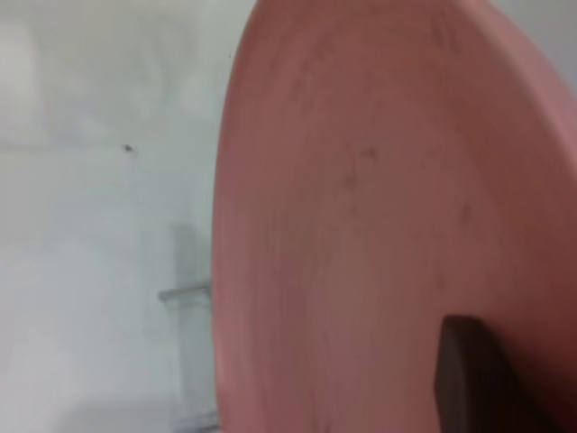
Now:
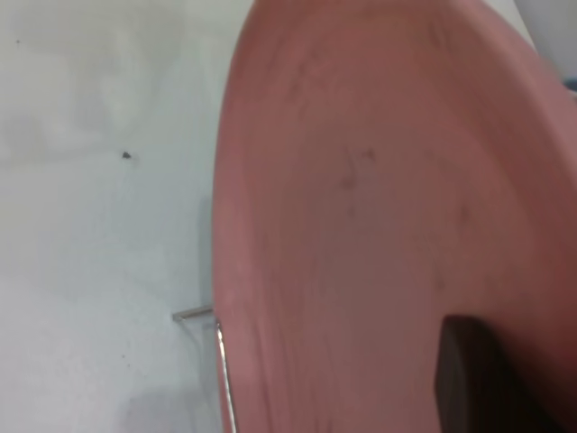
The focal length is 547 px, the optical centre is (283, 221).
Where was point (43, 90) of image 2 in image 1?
[60, 84]
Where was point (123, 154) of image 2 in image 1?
[126, 147]
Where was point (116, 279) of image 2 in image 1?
[111, 253]
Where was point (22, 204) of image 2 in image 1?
[34, 181]
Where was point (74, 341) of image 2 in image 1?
[71, 302]
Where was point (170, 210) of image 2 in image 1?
[162, 199]
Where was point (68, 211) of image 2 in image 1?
[74, 191]
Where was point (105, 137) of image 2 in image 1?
[110, 130]
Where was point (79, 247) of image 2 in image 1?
[81, 223]
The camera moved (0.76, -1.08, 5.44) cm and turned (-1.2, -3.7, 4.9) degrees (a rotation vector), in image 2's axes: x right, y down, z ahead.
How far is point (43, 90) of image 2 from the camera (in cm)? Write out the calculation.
Same point in image 1: (60, 84)
Lens distortion: small
With the camera's turn undone = (60, 84) rotated by (1.2, 3.7, -4.9) degrees = (88, 93)
Shift in x = 88 - 43 = 45 px
Pixels from centre = 88 - 283 = -195 px
Depth = (focal length * move right - pixels from centre * move ahead) / shift = (547 * 0.76 - (-195) * 5.44) / 45 = (415.72 - (-1060.8)) / 45 = 1476.52 / 45 = 32.8 cm
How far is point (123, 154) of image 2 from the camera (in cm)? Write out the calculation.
Same point in image 1: (126, 147)
Lens distortion: small
With the camera's turn undone = (126, 147) rotated by (1.2, 3.7, -4.9) degrees = (157, 149)
Shift in x = 157 - 123 = 34 px
Pixels from centre = 157 - 283 = -126 px
Depth = (focal length * move right - pixels from centre * move ahead) / shift = (547 * 0.76 - (-126) * 5.44) / 34 = (415.72 - (-685.44)) / 34 = 1101.16 / 34 = 32.4 cm
